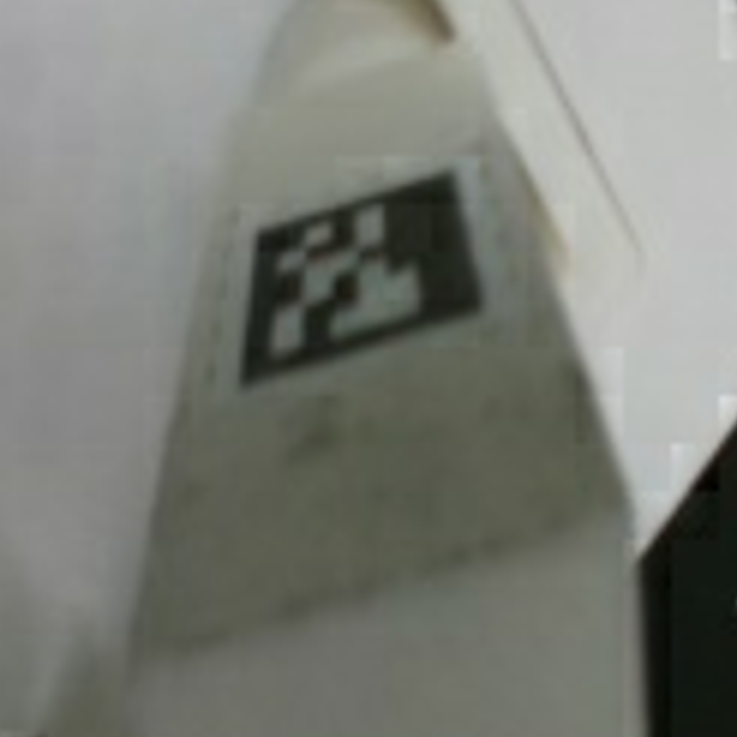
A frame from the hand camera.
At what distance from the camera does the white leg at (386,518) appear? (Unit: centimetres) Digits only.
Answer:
6.3
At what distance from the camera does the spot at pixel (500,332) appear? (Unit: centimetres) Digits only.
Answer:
7.4
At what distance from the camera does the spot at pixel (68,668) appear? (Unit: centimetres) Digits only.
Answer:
16.6
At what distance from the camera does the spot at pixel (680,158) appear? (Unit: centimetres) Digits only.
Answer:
12.2
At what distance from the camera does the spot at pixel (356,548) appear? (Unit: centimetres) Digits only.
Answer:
6.2
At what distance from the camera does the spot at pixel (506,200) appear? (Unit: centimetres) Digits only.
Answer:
8.9
